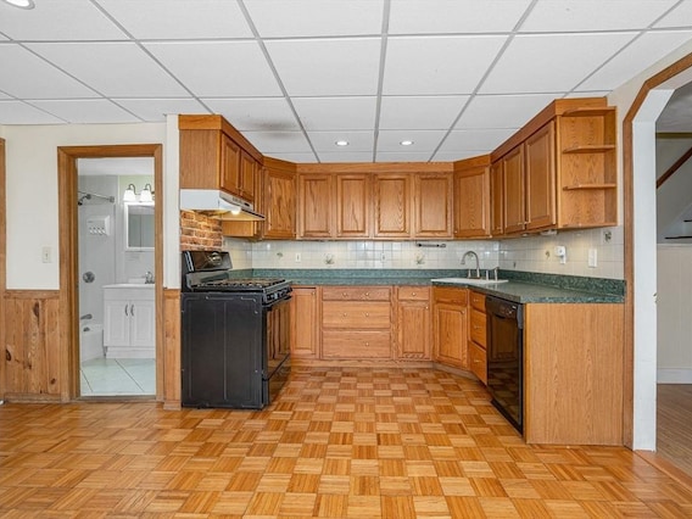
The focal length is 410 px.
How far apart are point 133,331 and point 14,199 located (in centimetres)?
182

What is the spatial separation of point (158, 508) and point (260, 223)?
272cm

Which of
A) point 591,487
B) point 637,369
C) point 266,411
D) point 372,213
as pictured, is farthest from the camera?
point 372,213

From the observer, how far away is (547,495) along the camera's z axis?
76.5 inches

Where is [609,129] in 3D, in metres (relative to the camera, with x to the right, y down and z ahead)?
(1.69, -0.83, 2.61)

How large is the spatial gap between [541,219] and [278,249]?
2962mm

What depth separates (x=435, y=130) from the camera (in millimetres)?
3357

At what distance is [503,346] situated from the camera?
2863 mm

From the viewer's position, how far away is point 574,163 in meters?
2.68

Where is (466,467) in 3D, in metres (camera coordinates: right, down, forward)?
(0.65, 1.12, 2.20)

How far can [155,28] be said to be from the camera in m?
1.93

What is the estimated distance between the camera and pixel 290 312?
4.18 meters

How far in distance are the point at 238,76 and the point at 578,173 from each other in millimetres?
2232

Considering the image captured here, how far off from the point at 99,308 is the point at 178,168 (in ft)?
10.6

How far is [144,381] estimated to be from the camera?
3.82 metres

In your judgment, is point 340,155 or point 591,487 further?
point 340,155

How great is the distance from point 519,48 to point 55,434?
3580 millimetres

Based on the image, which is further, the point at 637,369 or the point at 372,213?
the point at 372,213

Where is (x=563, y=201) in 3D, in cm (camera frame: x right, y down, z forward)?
(143, -38, 268)

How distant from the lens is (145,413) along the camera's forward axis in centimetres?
302

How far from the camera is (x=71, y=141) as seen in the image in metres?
3.33

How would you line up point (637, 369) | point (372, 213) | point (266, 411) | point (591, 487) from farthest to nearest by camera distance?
point (372, 213)
point (266, 411)
point (637, 369)
point (591, 487)

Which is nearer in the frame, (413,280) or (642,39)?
(642,39)
